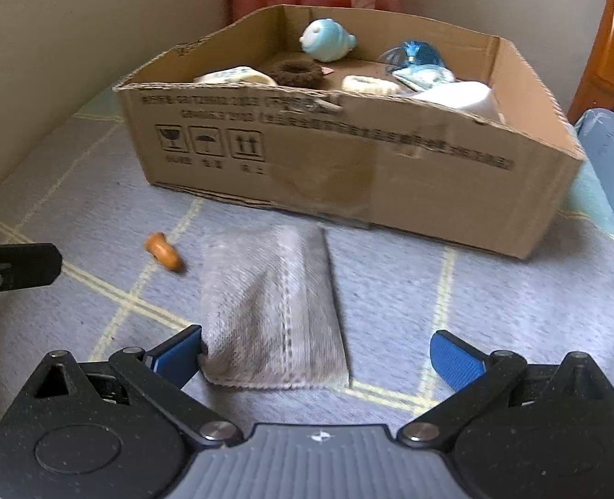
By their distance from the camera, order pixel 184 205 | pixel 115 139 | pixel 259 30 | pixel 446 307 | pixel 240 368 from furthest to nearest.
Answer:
pixel 259 30 > pixel 115 139 > pixel 184 205 > pixel 446 307 > pixel 240 368

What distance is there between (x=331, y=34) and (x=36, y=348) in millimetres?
353

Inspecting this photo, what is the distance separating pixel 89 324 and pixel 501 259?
237 mm

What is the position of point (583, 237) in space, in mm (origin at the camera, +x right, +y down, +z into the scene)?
(195, -9, 184)

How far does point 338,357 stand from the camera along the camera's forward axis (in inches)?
5.69

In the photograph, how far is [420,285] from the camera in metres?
0.172

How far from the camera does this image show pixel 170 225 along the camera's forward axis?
7.89 inches

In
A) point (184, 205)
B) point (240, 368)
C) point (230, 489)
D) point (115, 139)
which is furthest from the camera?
point (115, 139)

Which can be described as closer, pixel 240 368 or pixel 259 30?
pixel 240 368

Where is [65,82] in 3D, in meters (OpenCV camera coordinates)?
(-0.297, -0.203, 0.304)

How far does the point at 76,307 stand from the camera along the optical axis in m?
0.163

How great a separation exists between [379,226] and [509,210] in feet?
0.246

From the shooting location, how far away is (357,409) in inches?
5.24

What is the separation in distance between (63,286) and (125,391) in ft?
0.454

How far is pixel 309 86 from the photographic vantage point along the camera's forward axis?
10.80 inches

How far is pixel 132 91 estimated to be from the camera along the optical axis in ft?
0.526

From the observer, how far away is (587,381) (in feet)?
0.208

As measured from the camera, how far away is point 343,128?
14.7 cm

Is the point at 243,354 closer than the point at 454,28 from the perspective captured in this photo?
Yes

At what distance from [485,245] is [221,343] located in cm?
14.4

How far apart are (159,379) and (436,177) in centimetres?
13.9

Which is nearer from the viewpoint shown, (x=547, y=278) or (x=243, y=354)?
(x=243, y=354)

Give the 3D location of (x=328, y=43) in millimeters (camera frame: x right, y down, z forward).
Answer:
(19, -204, 295)
